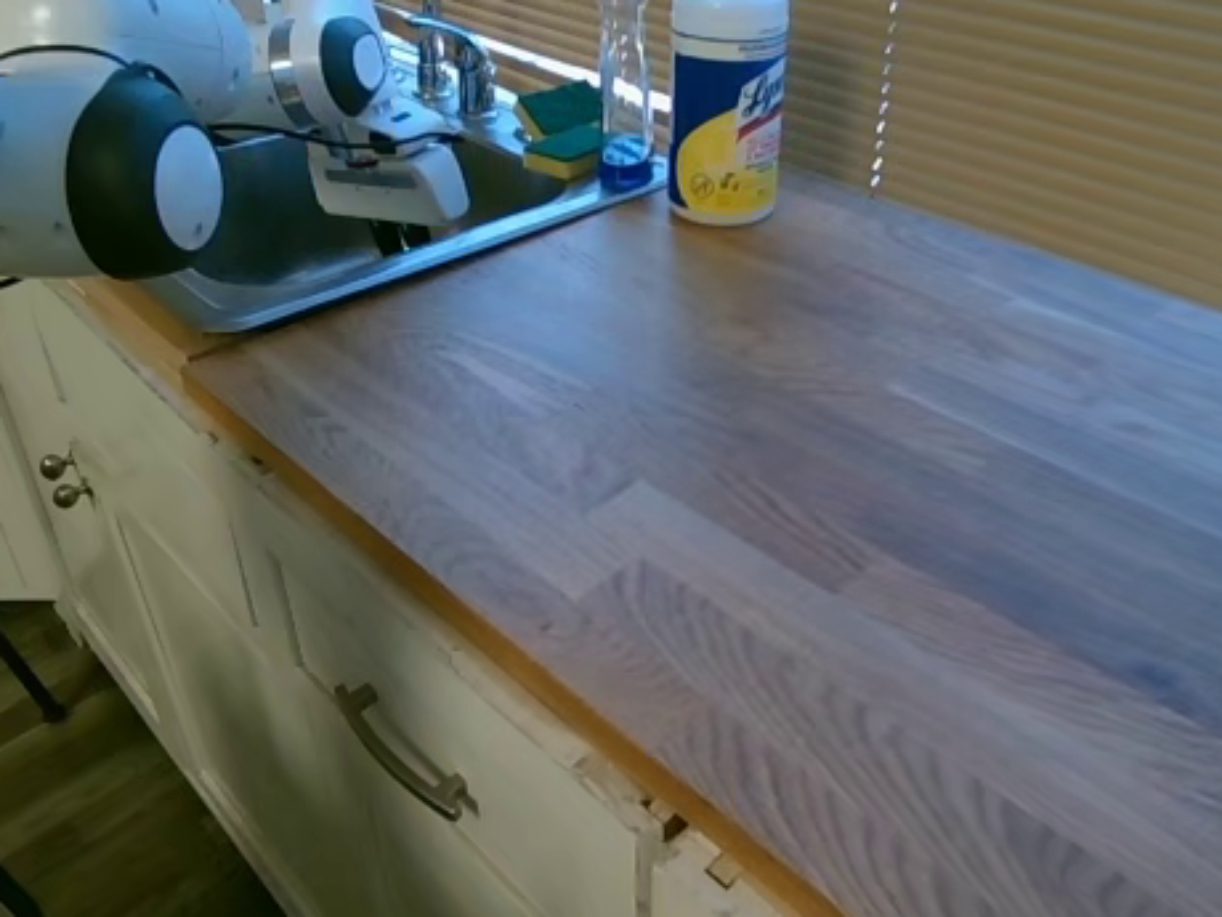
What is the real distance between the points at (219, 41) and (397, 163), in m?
0.33
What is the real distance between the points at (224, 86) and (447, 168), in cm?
33.6
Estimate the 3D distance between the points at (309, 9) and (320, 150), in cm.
20.1
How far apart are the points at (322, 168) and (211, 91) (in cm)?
42.0
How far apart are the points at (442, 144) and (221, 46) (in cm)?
35.5
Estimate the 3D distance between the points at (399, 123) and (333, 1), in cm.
12.5
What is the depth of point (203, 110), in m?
0.69
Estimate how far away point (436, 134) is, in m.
1.01
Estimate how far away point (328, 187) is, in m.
1.11
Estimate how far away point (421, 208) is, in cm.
104.1
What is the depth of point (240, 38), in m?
0.70
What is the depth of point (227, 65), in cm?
68.7
